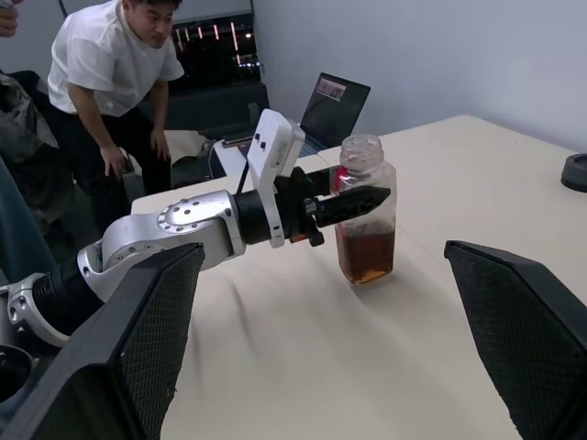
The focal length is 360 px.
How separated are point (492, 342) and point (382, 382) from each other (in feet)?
0.79

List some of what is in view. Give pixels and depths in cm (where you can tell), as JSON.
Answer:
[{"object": "table", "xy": [477, 165]}, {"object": "person", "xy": [115, 82], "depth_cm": 108.8}, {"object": "uncapped clear plastic bottle", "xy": [368, 249]}, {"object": "laptop", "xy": [335, 109]}]

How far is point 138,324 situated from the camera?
6.3cm

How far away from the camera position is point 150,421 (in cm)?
6.6

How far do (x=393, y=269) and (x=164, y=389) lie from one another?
1.203 feet

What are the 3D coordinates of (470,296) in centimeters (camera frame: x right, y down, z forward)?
(4.6, 1.9, 9.1)

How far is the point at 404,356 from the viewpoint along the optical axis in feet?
1.03

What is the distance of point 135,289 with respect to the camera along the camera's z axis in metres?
0.07

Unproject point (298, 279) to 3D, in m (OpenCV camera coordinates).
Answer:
(0.012, 0.064, 0.413)

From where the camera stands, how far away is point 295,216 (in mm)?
313

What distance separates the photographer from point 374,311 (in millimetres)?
361

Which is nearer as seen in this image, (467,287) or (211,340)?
(467,287)

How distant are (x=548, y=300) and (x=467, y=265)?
1.02 inches

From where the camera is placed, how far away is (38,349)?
277 millimetres

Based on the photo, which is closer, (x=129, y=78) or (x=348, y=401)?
(x=348, y=401)

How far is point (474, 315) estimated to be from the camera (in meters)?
0.09

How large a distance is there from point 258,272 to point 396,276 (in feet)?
0.51
